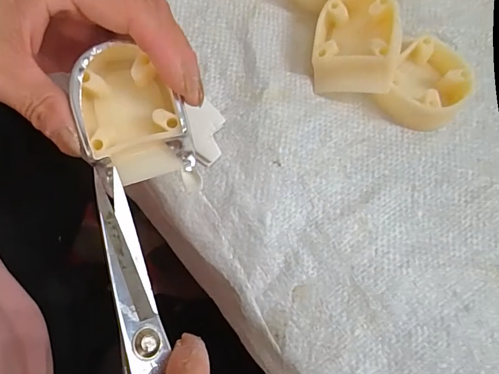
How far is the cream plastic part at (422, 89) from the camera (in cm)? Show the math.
Edges: (451, 48), (397, 124)
Actual size ≈ 5.7 cm
Apparent size = √((451 - 397)² + (124 - 48)²) = 93 px
Focal length ≈ 400 px
Depth = focal length · actual size / apparent size = 400 · 5.7 / 93 = 24.5 cm
